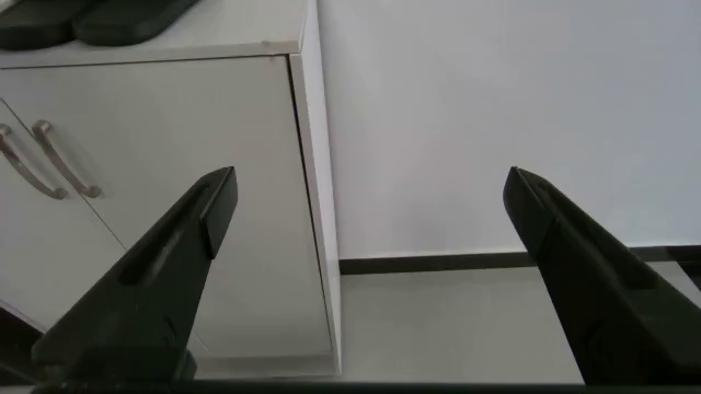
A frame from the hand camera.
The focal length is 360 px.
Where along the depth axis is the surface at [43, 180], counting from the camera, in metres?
0.370 metres
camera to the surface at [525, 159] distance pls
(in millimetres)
616 millimetres
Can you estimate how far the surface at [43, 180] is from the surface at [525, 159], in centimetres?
67.2 centimetres
